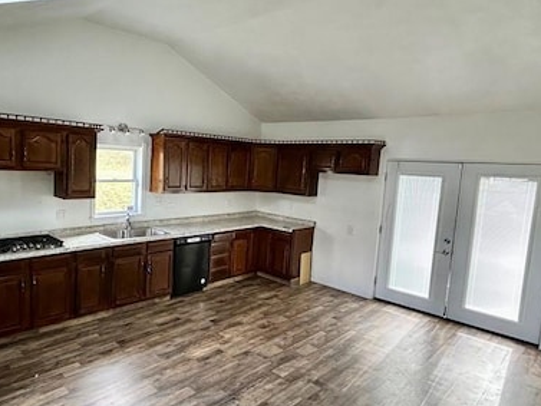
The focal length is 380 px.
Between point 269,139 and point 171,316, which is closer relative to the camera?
point 171,316

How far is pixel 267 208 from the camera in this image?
6867 millimetres

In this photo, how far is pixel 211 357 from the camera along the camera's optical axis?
3545mm

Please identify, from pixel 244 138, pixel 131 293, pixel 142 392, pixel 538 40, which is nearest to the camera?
pixel 142 392

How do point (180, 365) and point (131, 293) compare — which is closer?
point (180, 365)

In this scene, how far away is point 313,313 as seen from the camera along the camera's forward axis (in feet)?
16.2

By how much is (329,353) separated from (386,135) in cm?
301

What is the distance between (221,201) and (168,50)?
8.04ft

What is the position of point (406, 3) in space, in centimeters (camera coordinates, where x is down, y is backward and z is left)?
(-159, -330, -104)

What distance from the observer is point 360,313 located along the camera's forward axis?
5.10m

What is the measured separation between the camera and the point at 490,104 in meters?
4.61

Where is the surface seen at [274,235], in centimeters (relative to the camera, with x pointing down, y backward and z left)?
(51, -598, -1)

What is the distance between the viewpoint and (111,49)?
172 inches

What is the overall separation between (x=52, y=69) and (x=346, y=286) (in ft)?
15.9

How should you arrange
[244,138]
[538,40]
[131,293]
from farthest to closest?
[244,138] > [131,293] > [538,40]

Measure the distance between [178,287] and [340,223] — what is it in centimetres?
259

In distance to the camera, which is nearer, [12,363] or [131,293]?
[12,363]

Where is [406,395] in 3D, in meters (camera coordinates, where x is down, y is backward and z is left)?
(1.60, -3.42, -1.09)

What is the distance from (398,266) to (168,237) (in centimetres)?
309

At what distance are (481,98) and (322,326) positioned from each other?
3005 millimetres

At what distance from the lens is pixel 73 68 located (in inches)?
158

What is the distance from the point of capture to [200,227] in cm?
555

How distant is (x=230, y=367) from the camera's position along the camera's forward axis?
135 inches
